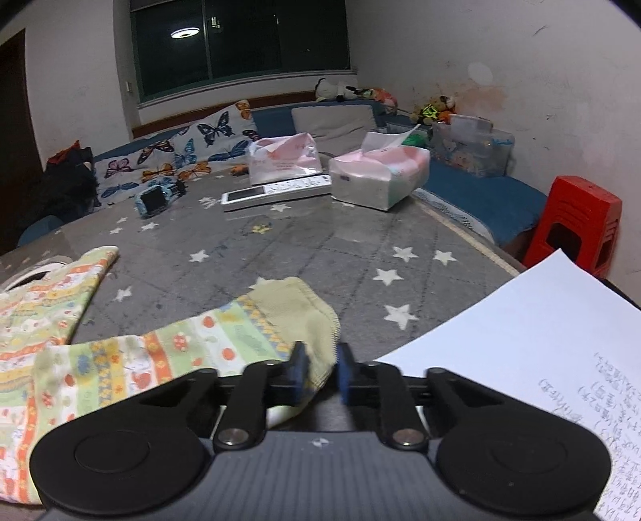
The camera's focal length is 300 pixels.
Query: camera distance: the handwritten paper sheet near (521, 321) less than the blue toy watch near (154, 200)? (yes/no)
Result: yes
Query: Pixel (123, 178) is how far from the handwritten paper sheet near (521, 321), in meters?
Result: 2.01 m
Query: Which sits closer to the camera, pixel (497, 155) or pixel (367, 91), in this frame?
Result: pixel (497, 155)
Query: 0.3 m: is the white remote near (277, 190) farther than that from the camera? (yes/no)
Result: yes
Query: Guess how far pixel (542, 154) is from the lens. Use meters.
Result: 1.12 m
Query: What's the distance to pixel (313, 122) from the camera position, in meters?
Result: 1.82 m
